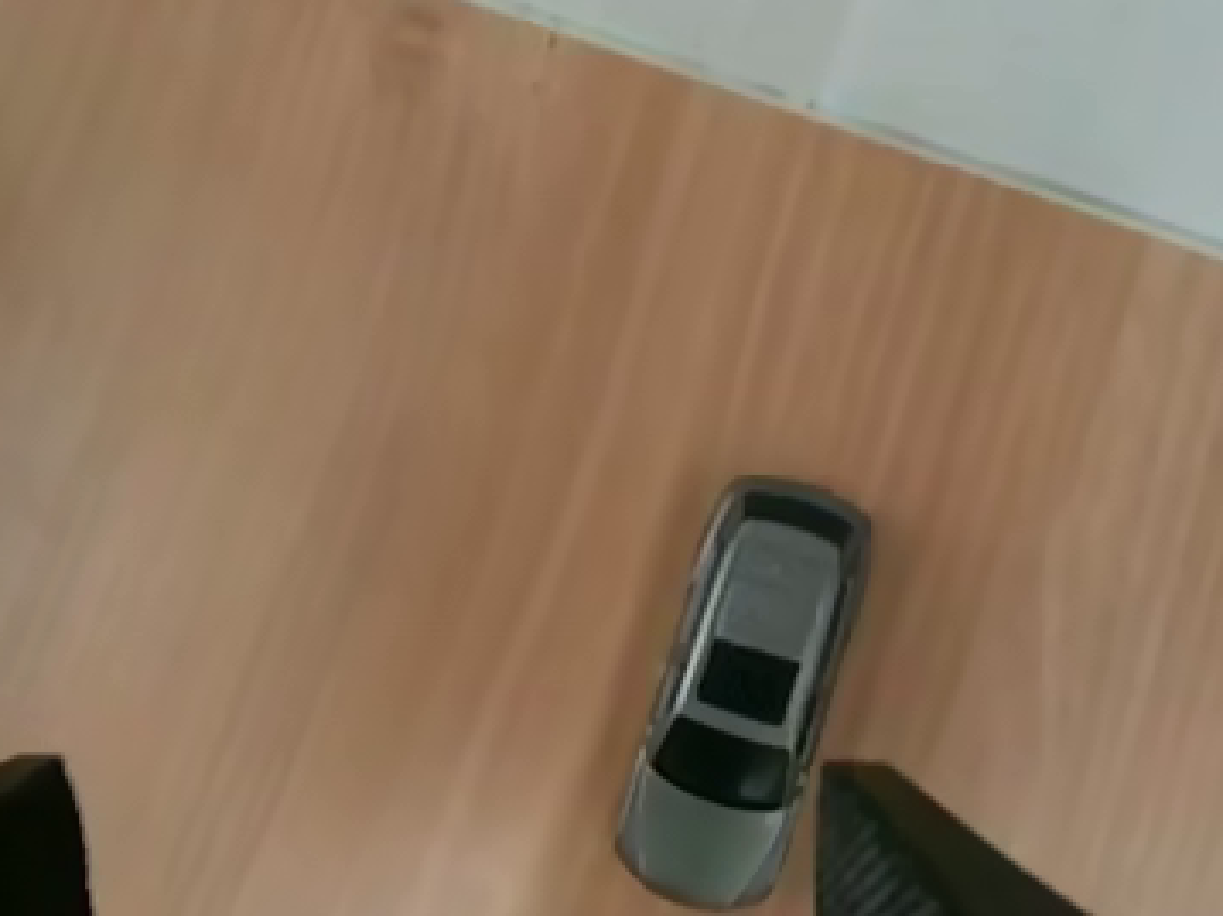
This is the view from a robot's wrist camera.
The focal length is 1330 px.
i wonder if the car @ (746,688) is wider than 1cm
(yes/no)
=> Yes.
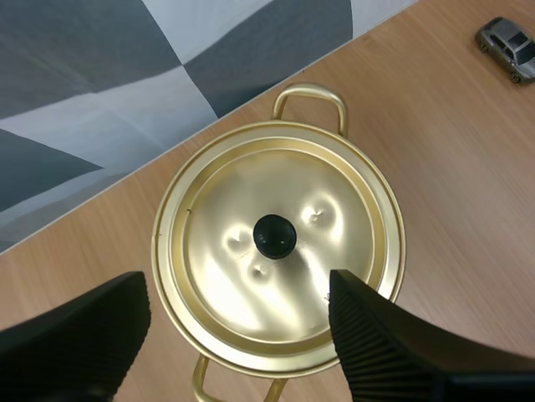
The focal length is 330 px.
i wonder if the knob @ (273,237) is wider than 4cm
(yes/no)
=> No.
